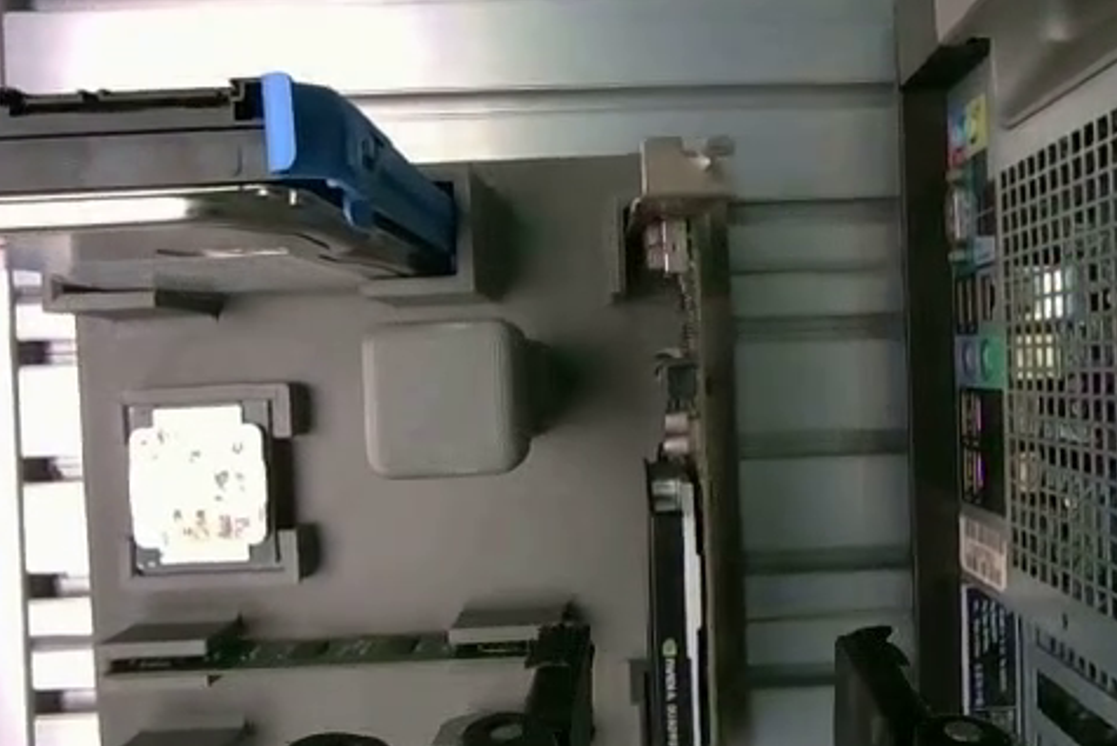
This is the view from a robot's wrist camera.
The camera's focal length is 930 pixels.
the rounded grey block grasp width - 30 millimetres.
the tray at (386, 565) distance from the silvery metal bracket at (666, 168) - 185 millimetres.
nearer the camera, the gpu or the rounded grey block - The rounded grey block.
